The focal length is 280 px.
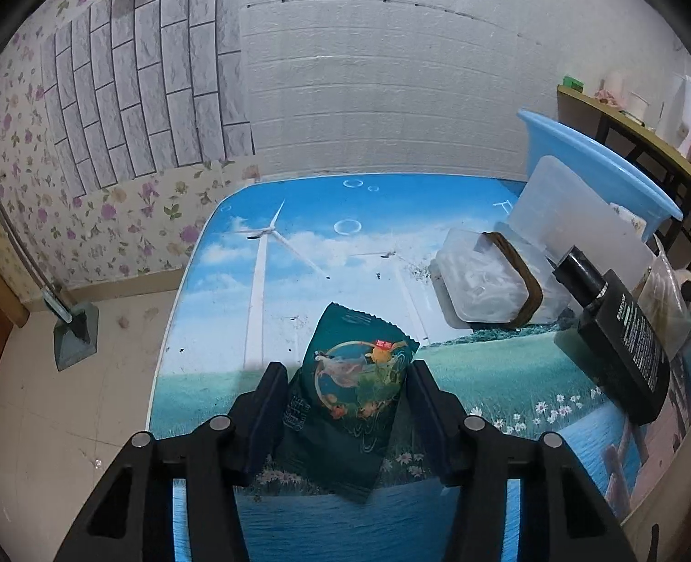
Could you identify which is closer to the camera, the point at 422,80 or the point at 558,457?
the point at 558,457

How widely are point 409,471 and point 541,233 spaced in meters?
0.166

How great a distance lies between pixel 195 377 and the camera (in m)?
0.122

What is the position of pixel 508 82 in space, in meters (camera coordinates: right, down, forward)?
(0.440, -0.548, 0.528)

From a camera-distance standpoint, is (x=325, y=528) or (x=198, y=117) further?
(x=198, y=117)

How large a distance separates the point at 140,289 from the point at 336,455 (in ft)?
3.547

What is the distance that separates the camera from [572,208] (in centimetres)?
13.5

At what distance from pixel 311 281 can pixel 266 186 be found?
0.494ft

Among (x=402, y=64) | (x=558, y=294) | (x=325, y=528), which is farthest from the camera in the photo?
(x=402, y=64)

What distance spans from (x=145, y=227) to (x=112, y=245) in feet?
0.588

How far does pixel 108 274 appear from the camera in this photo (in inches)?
31.26

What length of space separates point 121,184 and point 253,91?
466 mm

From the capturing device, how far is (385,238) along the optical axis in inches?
7.90

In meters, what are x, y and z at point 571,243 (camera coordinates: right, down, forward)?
(0.157, -0.029, 0.148)

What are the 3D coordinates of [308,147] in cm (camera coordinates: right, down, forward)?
(-9.2, -33.4, 64.6)

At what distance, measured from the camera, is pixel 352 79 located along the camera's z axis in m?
0.529

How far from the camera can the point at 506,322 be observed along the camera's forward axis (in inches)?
5.12

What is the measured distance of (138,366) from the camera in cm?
67.2

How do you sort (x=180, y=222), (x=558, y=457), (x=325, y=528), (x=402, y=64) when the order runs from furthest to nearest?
(x=180, y=222)
(x=402, y=64)
(x=325, y=528)
(x=558, y=457)

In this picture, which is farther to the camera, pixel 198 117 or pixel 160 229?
pixel 160 229

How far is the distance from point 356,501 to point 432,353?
0.259 ft

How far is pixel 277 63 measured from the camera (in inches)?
18.72

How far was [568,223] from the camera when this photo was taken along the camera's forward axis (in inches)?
5.58
